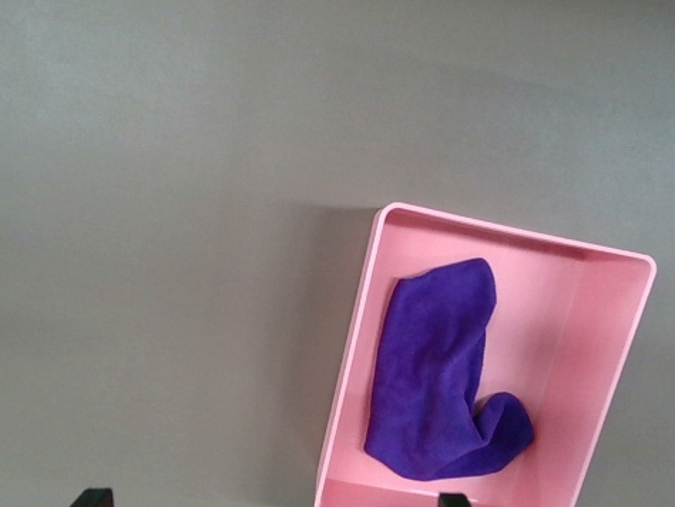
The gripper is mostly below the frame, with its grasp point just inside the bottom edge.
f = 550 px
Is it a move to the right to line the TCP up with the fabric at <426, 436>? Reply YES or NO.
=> YES
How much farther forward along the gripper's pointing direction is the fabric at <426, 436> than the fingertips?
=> 39.3 centimeters
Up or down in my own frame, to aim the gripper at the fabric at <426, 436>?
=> down
